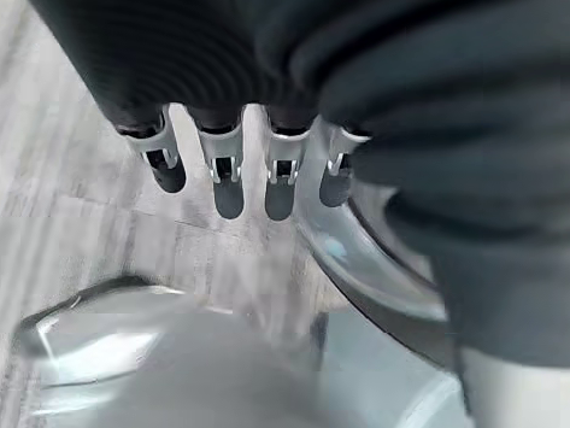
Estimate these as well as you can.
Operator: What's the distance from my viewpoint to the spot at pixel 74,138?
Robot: Roughly 52 cm.
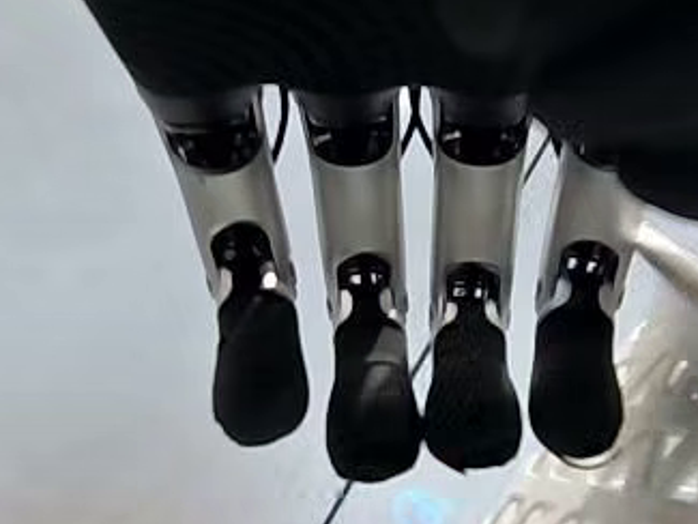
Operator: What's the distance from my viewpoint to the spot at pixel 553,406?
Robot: Roughly 11 cm.
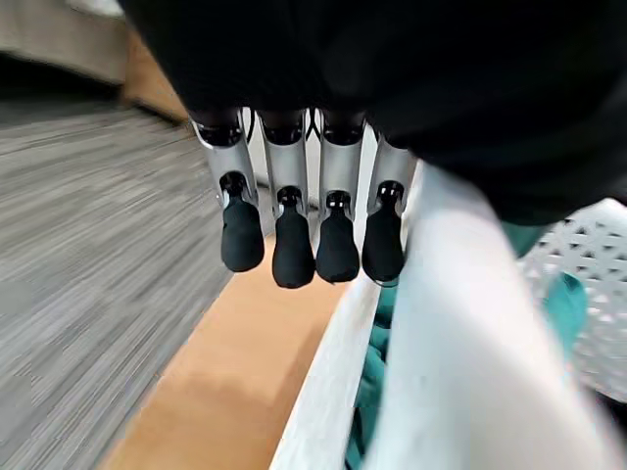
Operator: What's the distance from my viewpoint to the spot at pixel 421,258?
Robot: Roughly 8 cm.
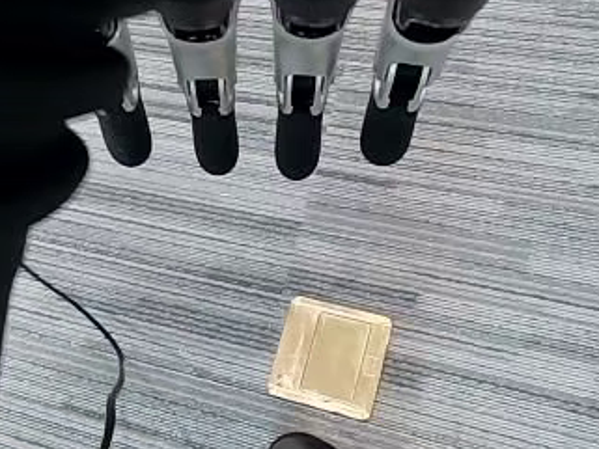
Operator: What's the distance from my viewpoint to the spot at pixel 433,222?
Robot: Roughly 59 cm.
